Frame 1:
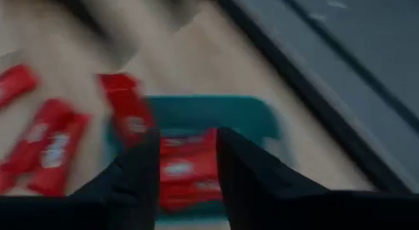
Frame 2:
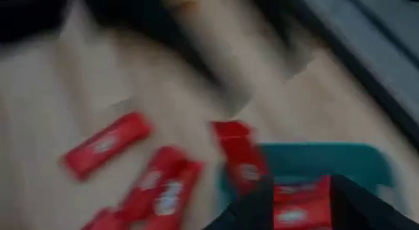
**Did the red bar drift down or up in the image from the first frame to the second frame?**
down

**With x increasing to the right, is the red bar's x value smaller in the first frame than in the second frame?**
yes

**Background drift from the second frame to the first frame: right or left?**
left

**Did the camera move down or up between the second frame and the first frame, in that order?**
down

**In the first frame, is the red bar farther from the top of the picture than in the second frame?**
no

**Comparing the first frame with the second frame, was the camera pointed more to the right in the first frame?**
yes

